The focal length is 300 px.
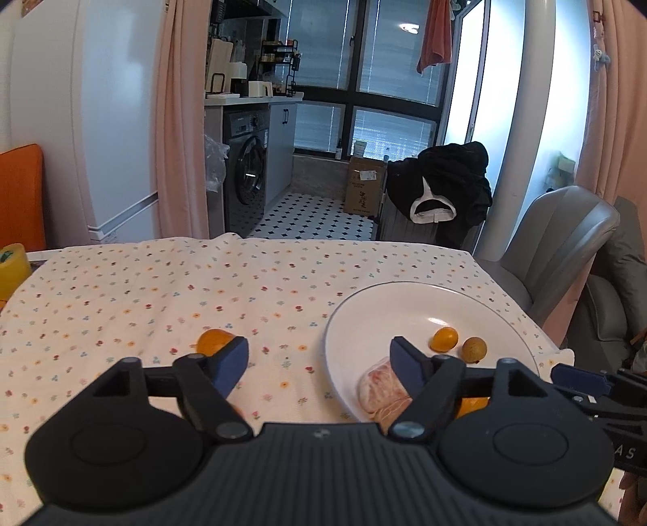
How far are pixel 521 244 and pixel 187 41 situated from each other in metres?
1.512

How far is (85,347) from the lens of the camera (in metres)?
0.228

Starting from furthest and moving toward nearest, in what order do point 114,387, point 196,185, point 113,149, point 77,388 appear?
point 196,185, point 113,149, point 77,388, point 114,387

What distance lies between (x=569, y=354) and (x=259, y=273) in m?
0.403

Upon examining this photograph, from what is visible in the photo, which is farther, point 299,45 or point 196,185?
point 299,45

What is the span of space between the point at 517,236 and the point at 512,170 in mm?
276

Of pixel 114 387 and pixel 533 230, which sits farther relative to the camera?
pixel 533 230

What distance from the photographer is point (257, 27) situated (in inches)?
78.98

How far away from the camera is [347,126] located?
2510 millimetres

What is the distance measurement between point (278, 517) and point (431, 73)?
2861 millimetres

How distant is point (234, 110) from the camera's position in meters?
1.392

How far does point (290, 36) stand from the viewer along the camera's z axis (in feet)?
7.136

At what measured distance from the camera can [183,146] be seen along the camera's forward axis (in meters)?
0.989

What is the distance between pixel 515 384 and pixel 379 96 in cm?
275.7

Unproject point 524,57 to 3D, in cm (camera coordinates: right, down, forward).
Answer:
(81.8, -85.3, 76.1)

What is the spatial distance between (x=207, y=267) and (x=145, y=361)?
16.2cm

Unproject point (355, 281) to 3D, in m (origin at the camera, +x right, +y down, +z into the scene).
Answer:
(0.044, 0.014, 0.383)

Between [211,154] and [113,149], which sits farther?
[211,154]

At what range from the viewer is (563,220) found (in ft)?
2.664

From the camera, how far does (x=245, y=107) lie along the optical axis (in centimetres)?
149.2

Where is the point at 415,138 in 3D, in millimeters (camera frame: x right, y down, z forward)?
(864, -1195, 2465)

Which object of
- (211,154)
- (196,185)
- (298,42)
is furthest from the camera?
(298,42)

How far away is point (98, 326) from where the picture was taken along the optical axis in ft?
0.834
